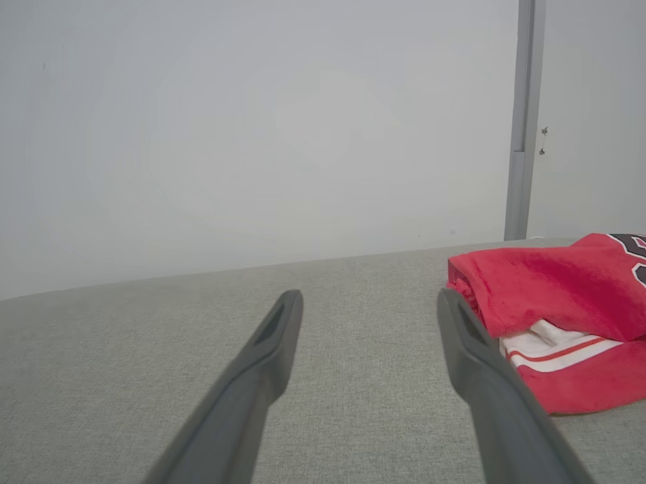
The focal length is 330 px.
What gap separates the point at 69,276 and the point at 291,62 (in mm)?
666

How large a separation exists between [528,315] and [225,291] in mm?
346

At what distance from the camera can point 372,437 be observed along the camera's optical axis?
0.725ft

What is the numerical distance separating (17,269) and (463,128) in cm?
98.9

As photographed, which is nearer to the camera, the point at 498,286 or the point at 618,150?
the point at 498,286

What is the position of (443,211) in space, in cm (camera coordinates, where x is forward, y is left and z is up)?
(63.0, -23.5, 6.0)

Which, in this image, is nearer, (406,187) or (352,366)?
(352,366)

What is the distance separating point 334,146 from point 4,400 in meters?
0.537

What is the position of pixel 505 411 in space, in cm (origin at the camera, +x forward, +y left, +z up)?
(6.6, -3.8, -3.6)

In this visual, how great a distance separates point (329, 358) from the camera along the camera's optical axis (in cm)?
29.1

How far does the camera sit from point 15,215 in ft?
2.408

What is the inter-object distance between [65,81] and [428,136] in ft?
2.085

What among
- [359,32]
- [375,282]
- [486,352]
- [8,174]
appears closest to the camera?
[486,352]

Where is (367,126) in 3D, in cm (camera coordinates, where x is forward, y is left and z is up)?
(58.6, -7.8, 20.5)

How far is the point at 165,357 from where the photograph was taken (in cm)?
33.9

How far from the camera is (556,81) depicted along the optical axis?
0.539 metres

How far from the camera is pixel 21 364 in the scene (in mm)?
397

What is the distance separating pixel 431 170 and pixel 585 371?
1.469ft

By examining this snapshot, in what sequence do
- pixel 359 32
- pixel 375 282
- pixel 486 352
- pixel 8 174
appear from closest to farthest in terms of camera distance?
pixel 486 352 → pixel 375 282 → pixel 359 32 → pixel 8 174

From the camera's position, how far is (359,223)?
2.171 feet

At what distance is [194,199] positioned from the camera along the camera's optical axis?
678 millimetres

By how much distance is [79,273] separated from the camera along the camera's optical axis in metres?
0.775

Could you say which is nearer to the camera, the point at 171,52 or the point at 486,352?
the point at 486,352
